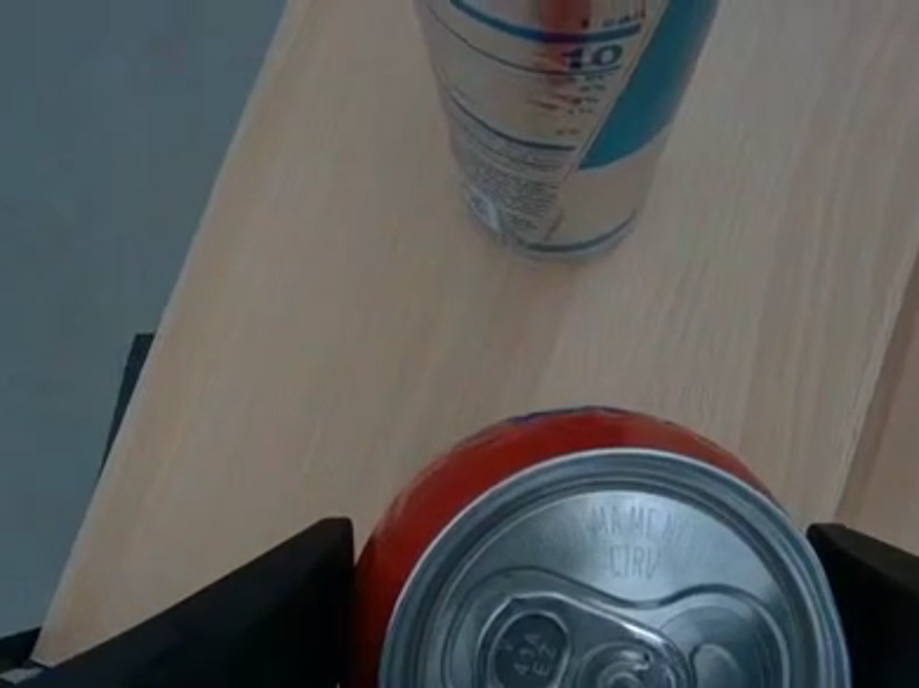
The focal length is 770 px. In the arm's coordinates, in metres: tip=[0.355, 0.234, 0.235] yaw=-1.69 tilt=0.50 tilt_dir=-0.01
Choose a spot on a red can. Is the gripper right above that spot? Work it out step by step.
Red can: pixel (583, 649)
Spot straight below the gripper: (601, 565)
Error right in the picture: about -0.003 m
Error up in the picture: about -0.008 m
Picture right, in the arm's axes = (cos(yaw), sin(yaw)) = (cos(-1.69), sin(-1.69)) = (-0.119, -0.993)
Picture up, in the arm's axes = (-sin(yaw), cos(yaw)) = (0.993, -0.119)
Move = error right * picture right + error up * picture up = -0.003 * (-0.119, -0.993) + (-0.008) * (0.993, -0.119) = (-0.008, 0.004) m
Target = tip + move = (0.355, 0.234) + (-0.008, 0.004) = (0.347, 0.238) m
Distance to move = sqrt((-0.008)^2 + 0.004^2) = 0.009 m
Lined up (within 0.02 m)? 0.009 < 0.02, so yes
